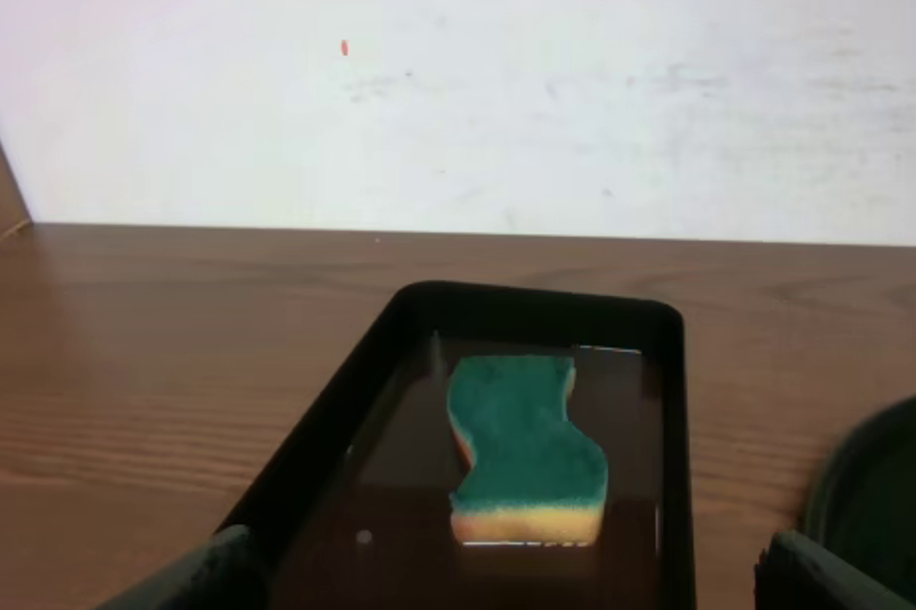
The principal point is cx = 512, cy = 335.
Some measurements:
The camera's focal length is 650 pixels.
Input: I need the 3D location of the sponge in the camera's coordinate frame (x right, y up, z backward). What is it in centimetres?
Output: (0.7, -7.3, -28.6)
